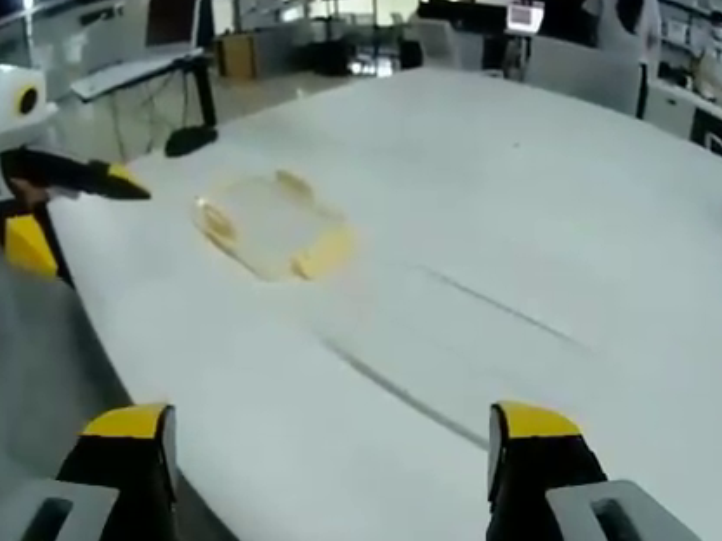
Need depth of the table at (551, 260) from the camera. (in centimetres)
about 32.2 cm
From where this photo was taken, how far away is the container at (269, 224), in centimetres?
about 36.9 cm
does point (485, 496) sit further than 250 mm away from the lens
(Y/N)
N
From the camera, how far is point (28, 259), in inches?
about 6.4 in
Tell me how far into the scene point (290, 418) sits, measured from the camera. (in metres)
about 0.210 m
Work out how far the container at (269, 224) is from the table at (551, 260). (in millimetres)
about 284 mm
